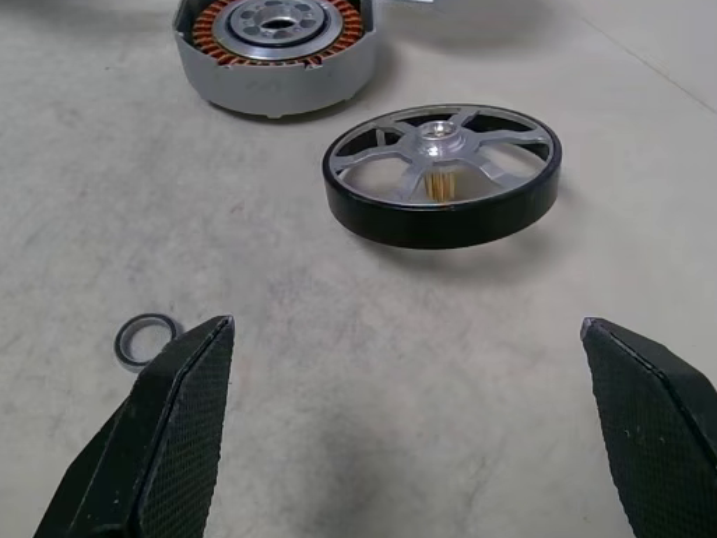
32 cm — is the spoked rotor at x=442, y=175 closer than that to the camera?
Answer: yes
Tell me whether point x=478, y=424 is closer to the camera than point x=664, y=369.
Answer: no
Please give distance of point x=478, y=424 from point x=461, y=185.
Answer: The 3D distance between point x=478, y=424 and point x=461, y=185 comes to 8 cm.
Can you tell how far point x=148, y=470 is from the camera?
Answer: The distance from the camera to point x=148, y=470 is 7 cm.
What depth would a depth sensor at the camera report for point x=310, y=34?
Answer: In this image, the depth of point x=310, y=34 is roughly 22 cm.
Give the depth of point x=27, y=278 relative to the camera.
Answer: The range from the camera to point x=27, y=278 is 17 cm.
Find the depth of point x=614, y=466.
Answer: The image puts point x=614, y=466 at a depth of 9 cm.
